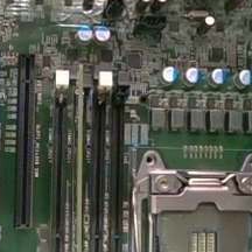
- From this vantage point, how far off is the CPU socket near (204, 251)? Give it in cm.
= 24.9
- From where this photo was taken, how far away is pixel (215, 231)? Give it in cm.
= 25.0
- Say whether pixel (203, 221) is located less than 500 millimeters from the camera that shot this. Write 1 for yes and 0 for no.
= 1
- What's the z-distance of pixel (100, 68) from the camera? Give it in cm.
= 24.9
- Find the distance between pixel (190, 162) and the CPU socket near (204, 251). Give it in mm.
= 47
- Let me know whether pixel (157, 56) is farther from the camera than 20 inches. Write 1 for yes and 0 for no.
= 0
